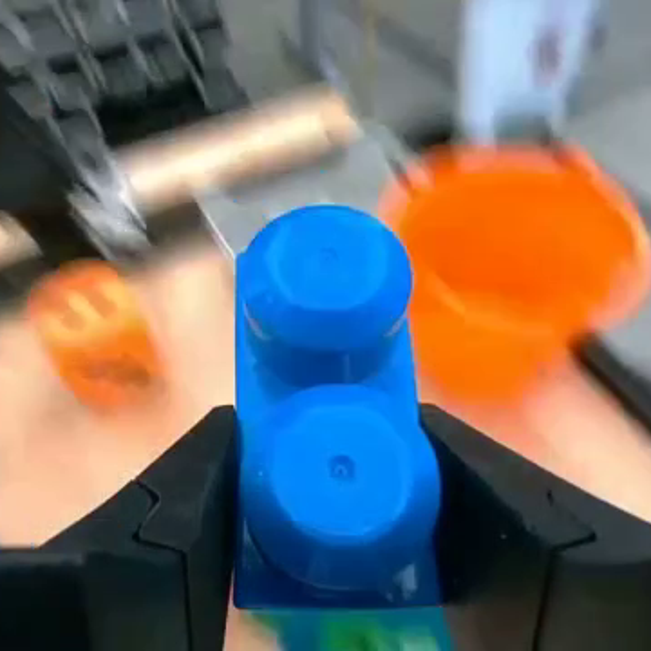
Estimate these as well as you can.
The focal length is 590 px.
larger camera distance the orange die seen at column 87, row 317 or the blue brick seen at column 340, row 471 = orange die
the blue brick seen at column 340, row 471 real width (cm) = 3.0
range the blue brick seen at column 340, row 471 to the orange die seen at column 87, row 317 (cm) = 40.7
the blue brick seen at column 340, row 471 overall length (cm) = 6.0
